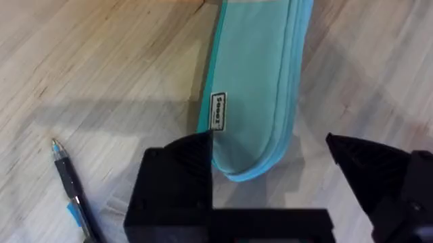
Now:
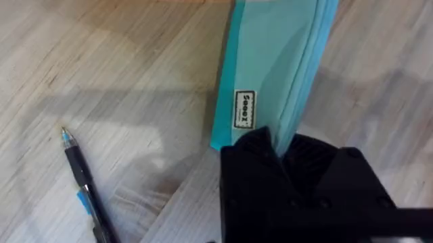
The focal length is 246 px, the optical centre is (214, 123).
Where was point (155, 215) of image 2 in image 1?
hidden
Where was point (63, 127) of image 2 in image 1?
[53, 139]
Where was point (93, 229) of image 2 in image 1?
[83, 241]
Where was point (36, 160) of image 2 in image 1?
[26, 173]
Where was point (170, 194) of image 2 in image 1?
hidden
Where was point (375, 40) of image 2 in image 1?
[362, 48]
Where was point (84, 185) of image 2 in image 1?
[75, 196]
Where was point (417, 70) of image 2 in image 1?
[405, 76]
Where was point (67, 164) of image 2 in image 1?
[58, 175]
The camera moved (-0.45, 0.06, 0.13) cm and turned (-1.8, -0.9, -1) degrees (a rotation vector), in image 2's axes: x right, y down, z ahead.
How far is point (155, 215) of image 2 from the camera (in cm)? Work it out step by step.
Match in image 1: hidden, so can't triangulate
Estimated depth ~ 23.1 cm
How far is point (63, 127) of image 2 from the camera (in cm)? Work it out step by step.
Match in image 1: (53, 139)
Lens distortion: small
Without the rotation = (53, 139) rotated by (1.8, 0.9, 1) degrees = (58, 128)
Disparity in x = 58 - 63 = -5 px, too small to triangulate
Estimated depth ~ 21.2 cm
